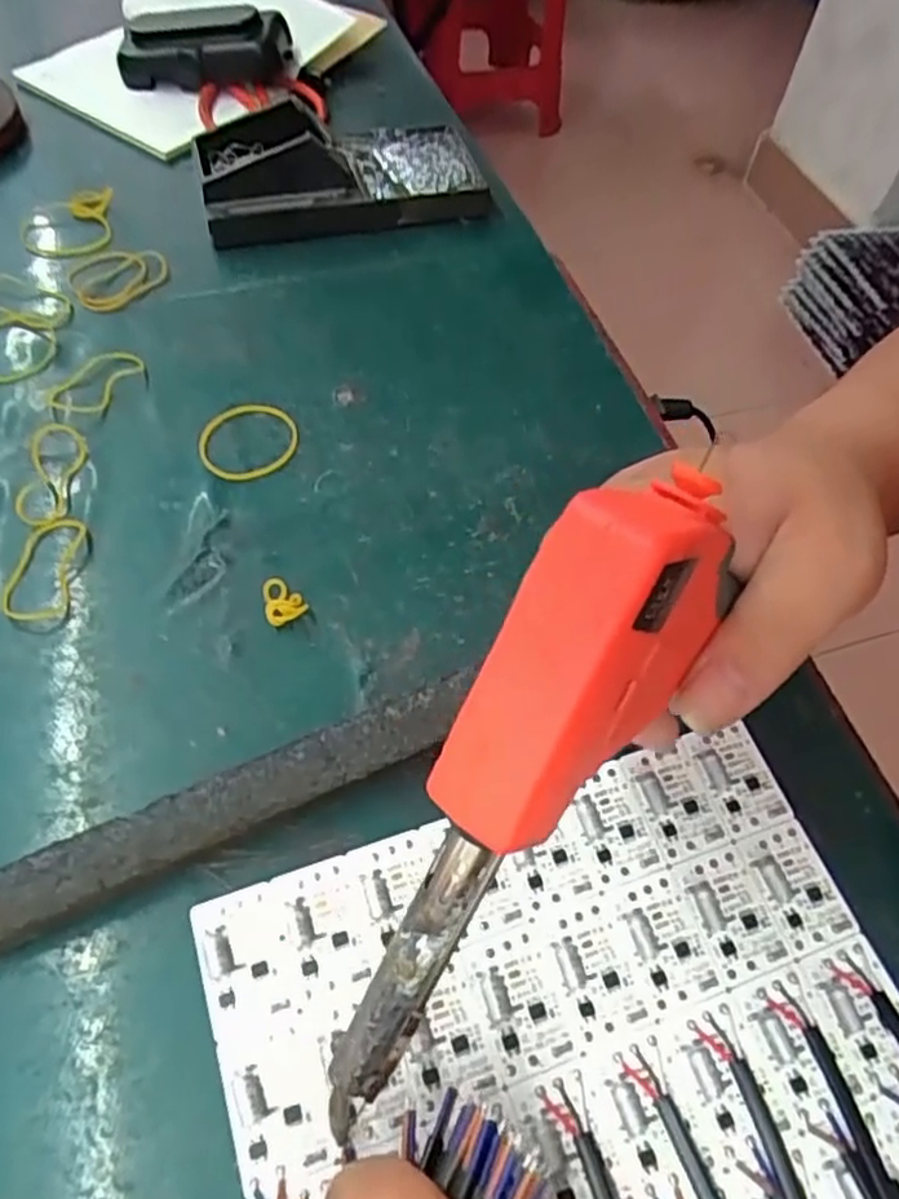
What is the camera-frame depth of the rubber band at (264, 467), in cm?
36.4
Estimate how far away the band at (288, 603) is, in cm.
31.6
